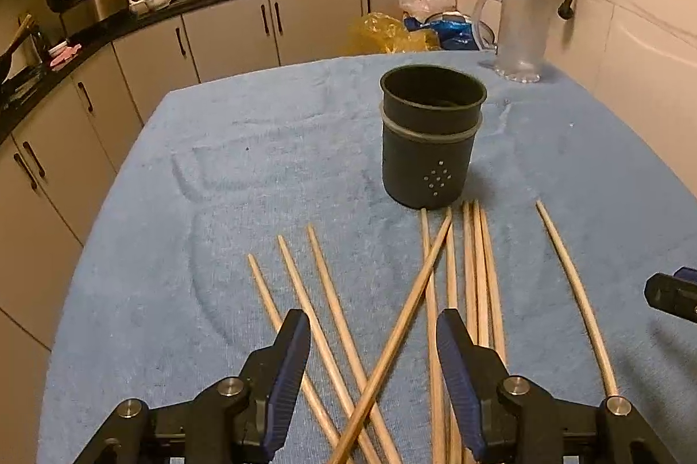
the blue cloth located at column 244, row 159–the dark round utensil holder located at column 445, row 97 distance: 21.6 cm
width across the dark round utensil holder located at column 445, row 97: 6.9 cm
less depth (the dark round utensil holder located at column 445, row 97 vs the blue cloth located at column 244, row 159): the dark round utensil holder
